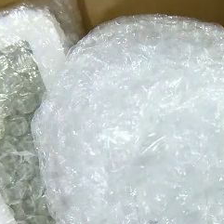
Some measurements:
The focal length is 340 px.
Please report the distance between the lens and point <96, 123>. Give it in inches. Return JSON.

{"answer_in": 3.8}

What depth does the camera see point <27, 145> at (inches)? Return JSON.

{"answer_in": 6.1}

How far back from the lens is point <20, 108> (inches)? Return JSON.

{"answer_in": 6.0}

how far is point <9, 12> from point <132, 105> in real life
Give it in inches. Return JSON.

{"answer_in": 3.4}

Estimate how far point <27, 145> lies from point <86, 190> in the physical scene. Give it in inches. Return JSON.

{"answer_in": 2.6}

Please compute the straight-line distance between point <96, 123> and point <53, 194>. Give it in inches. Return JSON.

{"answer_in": 1.2}

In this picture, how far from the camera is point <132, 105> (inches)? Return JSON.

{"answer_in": 3.7}

